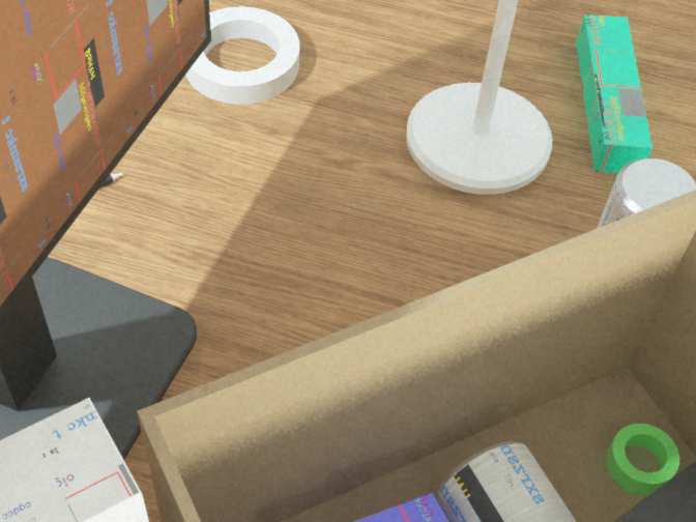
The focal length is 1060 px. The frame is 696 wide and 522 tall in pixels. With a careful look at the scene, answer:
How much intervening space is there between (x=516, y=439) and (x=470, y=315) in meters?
0.198

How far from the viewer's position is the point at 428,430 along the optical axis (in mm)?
766

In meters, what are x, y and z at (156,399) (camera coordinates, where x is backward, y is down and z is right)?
(-0.814, 0.107, -0.148)

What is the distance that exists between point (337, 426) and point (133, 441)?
190 millimetres

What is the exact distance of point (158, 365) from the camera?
831mm

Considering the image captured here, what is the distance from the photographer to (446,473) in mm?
796

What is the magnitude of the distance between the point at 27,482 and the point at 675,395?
0.518 m

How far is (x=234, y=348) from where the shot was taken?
85.6cm

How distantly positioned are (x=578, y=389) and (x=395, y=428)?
0.618 ft

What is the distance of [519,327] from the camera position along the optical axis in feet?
2.314

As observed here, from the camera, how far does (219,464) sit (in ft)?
2.129

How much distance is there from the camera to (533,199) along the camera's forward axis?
3.180 ft

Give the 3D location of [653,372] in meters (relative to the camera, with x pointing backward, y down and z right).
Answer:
(-0.830, 0.087, 0.239)

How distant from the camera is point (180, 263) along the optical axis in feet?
2.967

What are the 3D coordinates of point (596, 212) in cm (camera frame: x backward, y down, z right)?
(-96.3, -4.4, 22.6)

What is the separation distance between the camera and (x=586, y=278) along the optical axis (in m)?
0.696

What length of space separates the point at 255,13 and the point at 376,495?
0.524m
